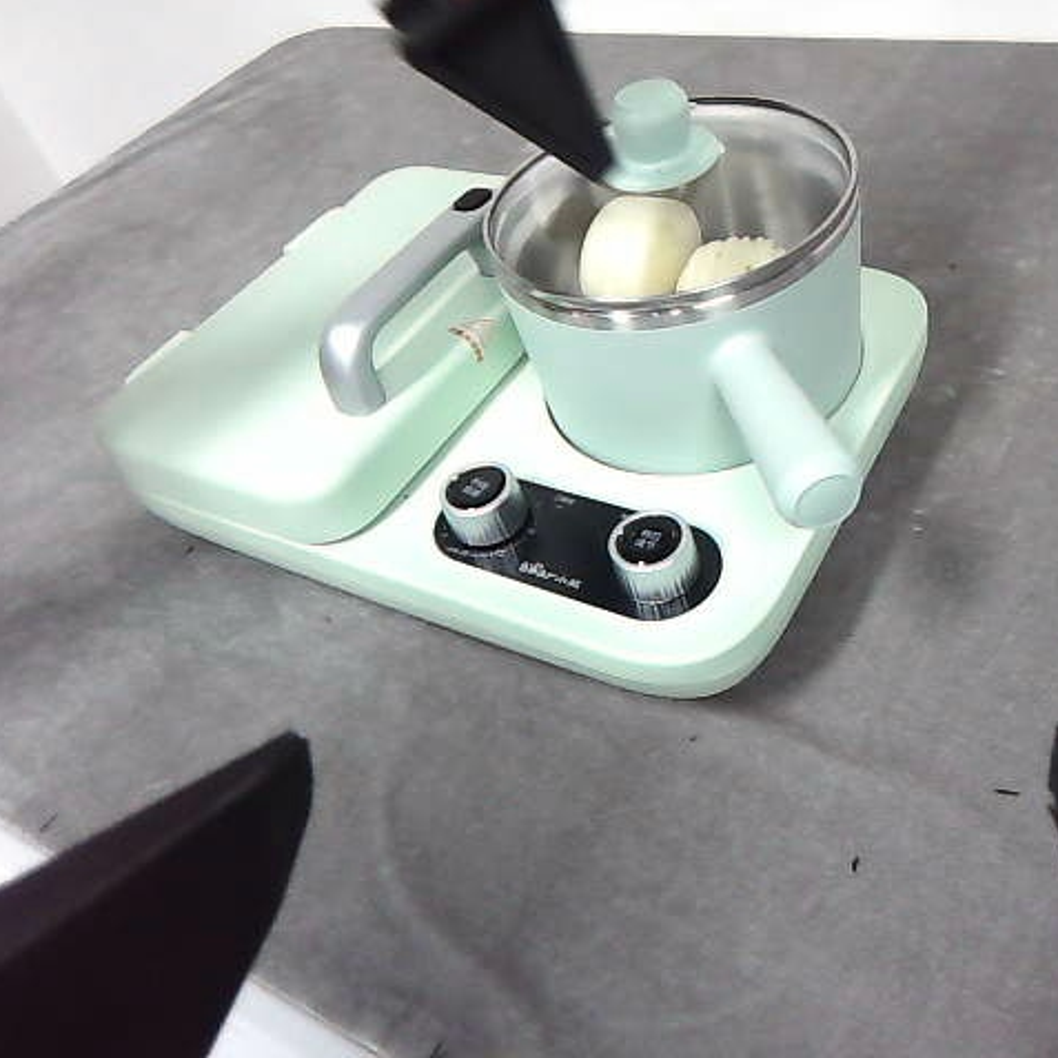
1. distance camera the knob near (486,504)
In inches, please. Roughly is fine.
I'd say 16 inches.
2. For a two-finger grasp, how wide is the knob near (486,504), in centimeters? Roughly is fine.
3 centimeters or so.
